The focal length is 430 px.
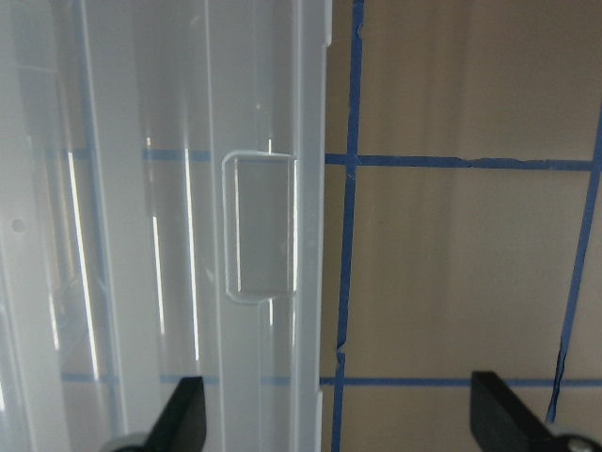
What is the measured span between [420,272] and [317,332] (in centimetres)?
22.3

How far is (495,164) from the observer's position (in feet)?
1.377

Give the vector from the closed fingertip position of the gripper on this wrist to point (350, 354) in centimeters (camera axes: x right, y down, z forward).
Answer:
(3.6, 8.1, 30.6)

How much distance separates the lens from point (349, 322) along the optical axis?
0.457 metres

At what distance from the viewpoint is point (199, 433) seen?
137mm

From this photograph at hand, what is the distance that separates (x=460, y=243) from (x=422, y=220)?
0.046m

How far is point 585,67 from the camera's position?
40.0cm

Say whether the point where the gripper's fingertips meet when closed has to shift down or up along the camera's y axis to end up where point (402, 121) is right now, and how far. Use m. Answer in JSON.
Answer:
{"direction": "up", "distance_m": 0.156}

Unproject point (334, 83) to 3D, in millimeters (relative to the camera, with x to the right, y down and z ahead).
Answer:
(25, -128, 400)

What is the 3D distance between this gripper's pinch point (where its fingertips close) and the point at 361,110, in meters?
0.299

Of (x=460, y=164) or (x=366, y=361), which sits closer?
(x=460, y=164)

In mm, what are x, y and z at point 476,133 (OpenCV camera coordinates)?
(161, -85, 412)

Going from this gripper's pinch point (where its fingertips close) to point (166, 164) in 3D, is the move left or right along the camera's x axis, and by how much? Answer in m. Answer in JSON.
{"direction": "left", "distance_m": 0.143}

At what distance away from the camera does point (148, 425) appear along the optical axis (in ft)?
1.485

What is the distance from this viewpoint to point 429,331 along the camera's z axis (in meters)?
0.461

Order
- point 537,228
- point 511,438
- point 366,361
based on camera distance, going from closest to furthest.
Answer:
point 511,438
point 537,228
point 366,361

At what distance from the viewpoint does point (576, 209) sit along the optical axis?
43.2cm

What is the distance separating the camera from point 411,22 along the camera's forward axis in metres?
0.388

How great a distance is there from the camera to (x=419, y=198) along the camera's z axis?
426 mm

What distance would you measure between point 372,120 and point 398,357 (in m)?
0.251

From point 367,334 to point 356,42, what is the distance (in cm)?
29.0

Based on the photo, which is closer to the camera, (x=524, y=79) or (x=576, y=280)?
(x=524, y=79)

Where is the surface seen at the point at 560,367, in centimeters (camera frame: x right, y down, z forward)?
(27.8, 15.9, 47.5)

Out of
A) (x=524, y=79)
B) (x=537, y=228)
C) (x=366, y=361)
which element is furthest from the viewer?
(x=366, y=361)

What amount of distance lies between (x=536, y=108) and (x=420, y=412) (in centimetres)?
34.0

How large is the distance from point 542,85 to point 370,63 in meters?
0.162
